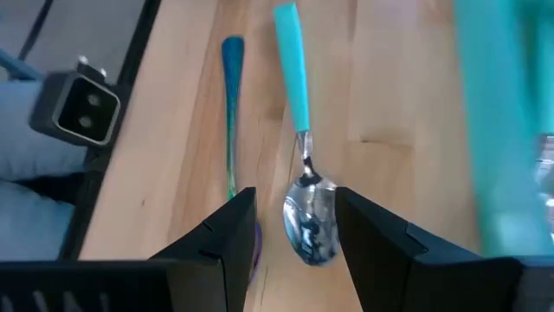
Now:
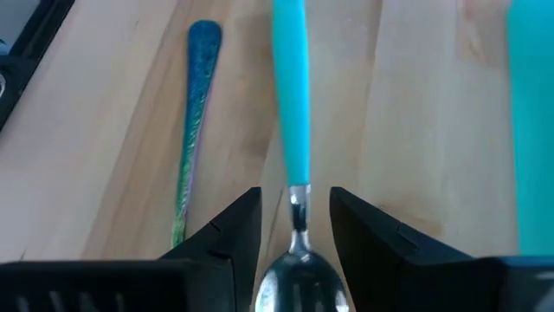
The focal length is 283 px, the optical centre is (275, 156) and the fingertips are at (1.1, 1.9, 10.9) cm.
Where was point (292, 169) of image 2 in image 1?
[297, 124]
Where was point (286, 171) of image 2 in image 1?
[293, 125]
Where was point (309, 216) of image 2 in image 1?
[313, 152]
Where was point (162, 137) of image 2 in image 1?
[213, 118]
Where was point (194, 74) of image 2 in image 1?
[229, 74]
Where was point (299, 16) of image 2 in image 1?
[293, 24]
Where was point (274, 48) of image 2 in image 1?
[279, 47]
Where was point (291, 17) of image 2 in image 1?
[287, 25]
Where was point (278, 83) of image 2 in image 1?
[284, 68]
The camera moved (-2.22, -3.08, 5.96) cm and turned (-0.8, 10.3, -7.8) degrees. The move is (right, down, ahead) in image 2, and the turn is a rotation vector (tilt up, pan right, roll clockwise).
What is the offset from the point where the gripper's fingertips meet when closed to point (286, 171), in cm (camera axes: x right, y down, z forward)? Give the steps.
Match in image 1: (293, 125)
Lens distortion: small
Corrected for the turn = (293, 125) rotated by (0.8, -10.3, 7.8) degrees = (246, 120)
Parallax in y = 120 − 171 = -51 px
Pixels from centre = 120 − 156 = -36 px
Depth = (focal length × move down − pixels from centre × move ahead) / parallax = (283 × (-3.08) − (-36) × 5.96) / (-51) = (-871.64 − (-214.56)) / (-51) = -657.08 / (-51) = 12.9 cm
Right of the camera = (x − centre x) × depth / focal length = (286 − 275) × 12.9 / 283 = 0.5 cm
Down from the camera = (y − centre y) × depth / focal length = (171 − 156) × 12.9 / 283 = 0.7 cm
From the fingertips = (right, down, depth) − fingertips = (0.5, 0.7, 12.9) − (1.1, 1.9, 10.9) = (-0.6, -1.2, 2.0) cm
Between the fingers? no
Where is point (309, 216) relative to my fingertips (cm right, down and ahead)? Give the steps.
Match in image 1: (313, 152)
Lens distortion: small
Corrected for the turn = (313, 152) rotated by (0.8, -10.3, 7.8) degrees = (263, 150)
Parallax in y = 150 − 216 = -66 px
Pixels from centre = 150 − 156 = -6 px
Depth = (focal length × move down − pixels from centre × move ahead) / parallax = (283 × (-3.08) − (-6) × 5.96) / (-66) = (-871.64 − (-35.76)) / (-66) = -835.88 / (-66) = 12.7 cm
Right of the camera = (x − centre x) × depth / focal length = (309 − 275) × 12.7 / 283 = 1.5 cm
Down from the camera = (y − centre y) × depth / focal length = (216 − 156) × 12.7 / 283 = 2.7 cm
From the fingertips = (right, down, depth) − fingertips = (1.5, 2.7, 12.7) − (1.1, 1.9, 10.9) = (0.4, 0.8, 1.8) cm
Between the fingers? maybe
